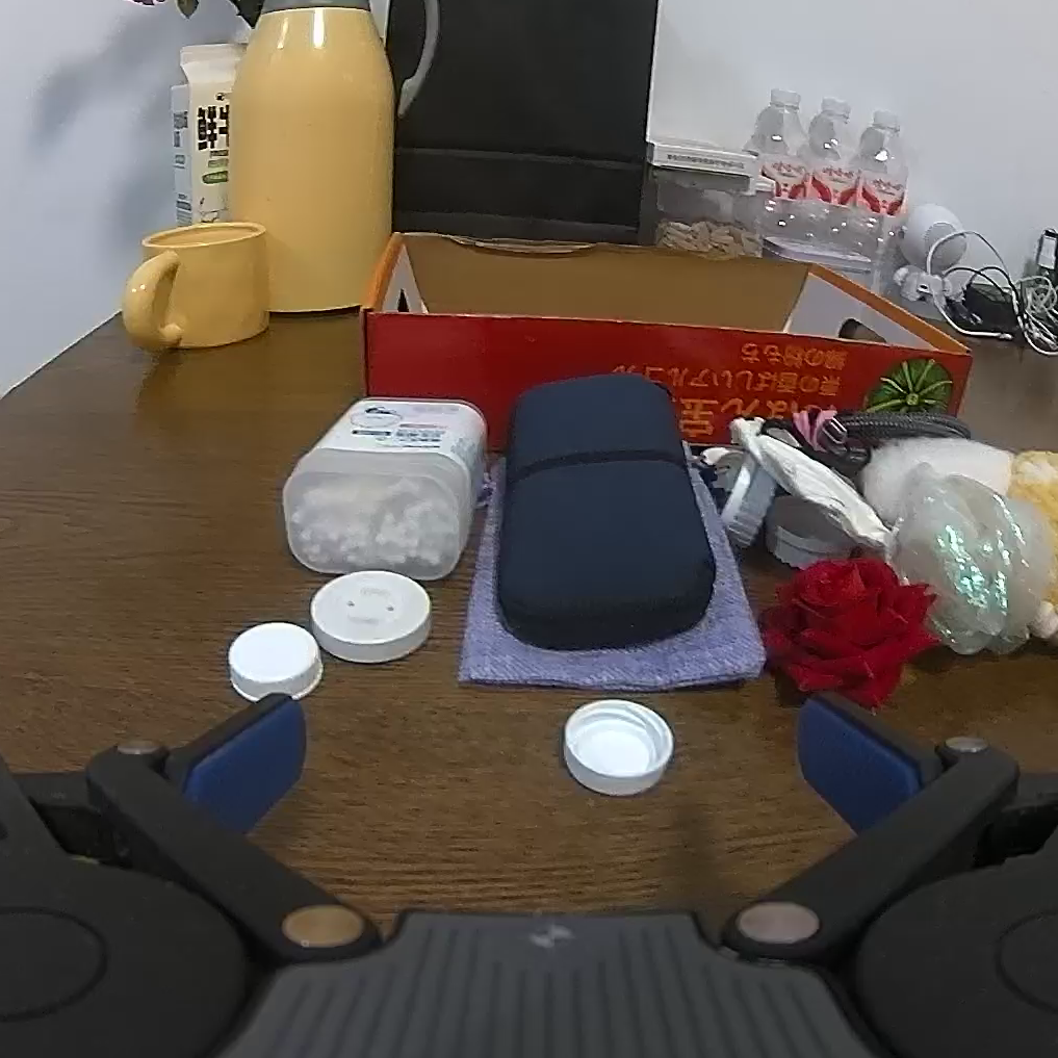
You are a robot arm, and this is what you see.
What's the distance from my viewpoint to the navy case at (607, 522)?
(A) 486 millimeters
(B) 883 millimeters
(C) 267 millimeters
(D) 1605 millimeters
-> C
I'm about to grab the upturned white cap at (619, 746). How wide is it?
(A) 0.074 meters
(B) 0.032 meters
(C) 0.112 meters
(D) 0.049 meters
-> B
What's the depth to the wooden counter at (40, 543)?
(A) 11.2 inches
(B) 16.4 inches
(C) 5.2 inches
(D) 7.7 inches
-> A
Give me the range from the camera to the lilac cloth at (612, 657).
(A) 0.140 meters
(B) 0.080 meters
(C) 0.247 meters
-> C
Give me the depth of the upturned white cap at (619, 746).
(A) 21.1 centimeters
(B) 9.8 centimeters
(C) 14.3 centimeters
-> A
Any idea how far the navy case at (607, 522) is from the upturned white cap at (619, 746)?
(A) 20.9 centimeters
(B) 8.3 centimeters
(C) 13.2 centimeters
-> B
